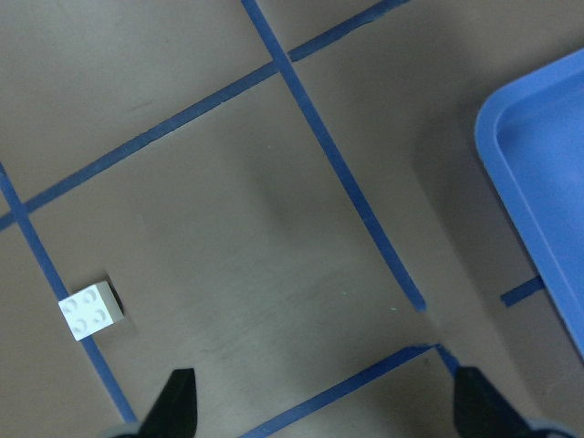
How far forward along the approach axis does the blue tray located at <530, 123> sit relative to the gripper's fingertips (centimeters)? Measured along the approach axis, the fingertips are short of the blue tray located at <530, 123> by 17.1 centimeters.
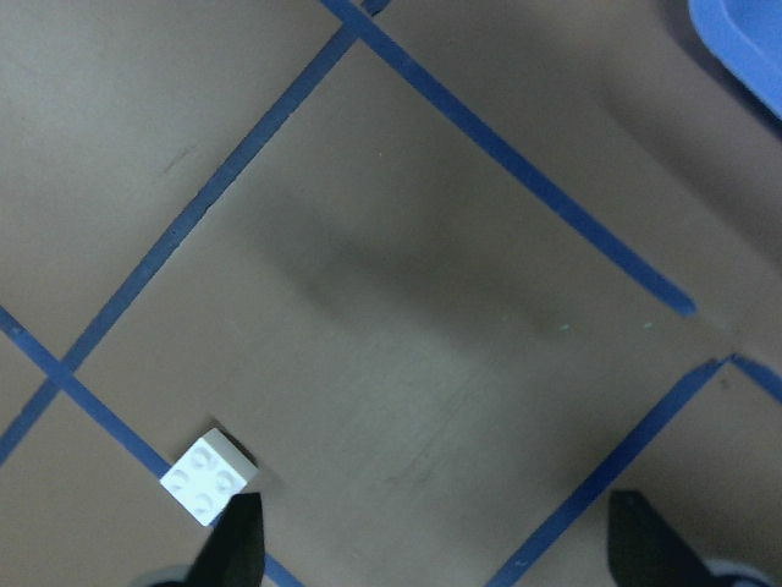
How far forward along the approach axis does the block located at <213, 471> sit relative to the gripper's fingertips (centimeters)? Measured along the approach axis, the fingertips are short of the block located at <213, 471> by 9.0 centimeters.
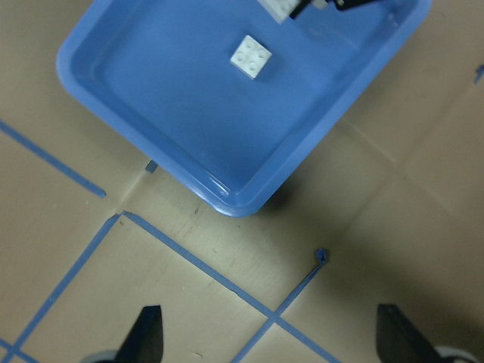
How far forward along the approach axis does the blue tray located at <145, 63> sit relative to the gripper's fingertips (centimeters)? Measured along the approach axis, the fingertips are short of the blue tray located at <145, 63> by 26.6 centimeters.
